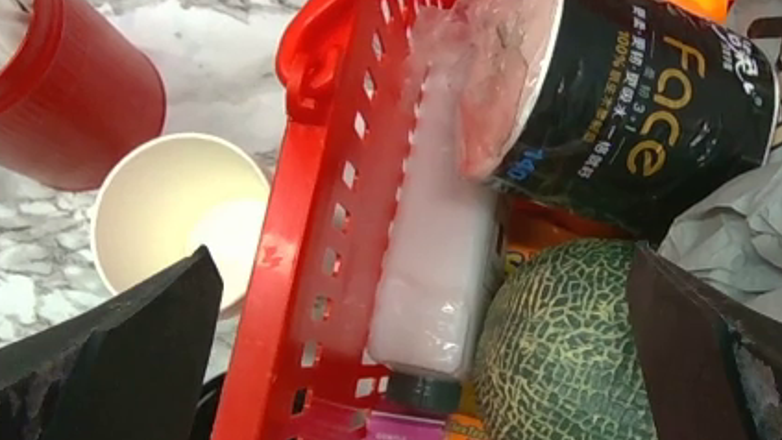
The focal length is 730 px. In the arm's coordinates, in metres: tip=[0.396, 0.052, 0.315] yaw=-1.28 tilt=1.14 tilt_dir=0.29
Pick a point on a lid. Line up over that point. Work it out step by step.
Lid: pixel (431, 394)
Where the gripper would land: (442, 330)
Offset right in the picture ≈ -0.006 m
Offset up in the picture ≈ -0.028 m
Picture right, in the arm's axes = (cos(yaw), sin(yaw)) = (cos(-1.28), sin(-1.28)) = (0.287, -0.958)
Picture up, in the arm's axes = (-sin(yaw), cos(yaw)) = (0.958, 0.287)
Move = offset right * picture right + offset up * picture up = -0.006 * (0.287, -0.958) + (-0.028) * (0.958, 0.287) = (-0.029, -0.002) m
Goal = tip + move = (0.396, 0.052) + (-0.029, -0.002) = (0.367, 0.050) m
Distance to move = sqrt((-0.029)^2 + (-0.002)^2) = 0.029 m
Already lined up (within 0.02 m)? 0.029 >= 0.02, so no
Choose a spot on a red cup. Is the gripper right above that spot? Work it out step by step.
Red cup: pixel (78, 97)
Where the gripper would land: (442, 330)
Offset right in the picture ≈ -0.188 m
Offset up in the picture ≈ 0.121 m
Picture right, in the arm's axes = (cos(yaw), sin(yaw)) = (cos(-1.28), sin(-1.28)) = (0.287, -0.958)
Picture up, in the arm's axes = (-sin(yaw), cos(yaw)) = (0.958, 0.287)
Move = offset right * picture right + offset up * picture up = -0.188 * (0.287, -0.958) + 0.121 * (0.958, 0.287) = (0.062, 0.215) m
Goal = tip + move = (0.396, 0.052) + (0.062, 0.215) = (0.458, 0.267) m
Distance to move = sqrt(0.062^2 + 0.215^2) = 0.224 m
Lined up (within 0.02 m)? 0.224 >= 0.02, so no
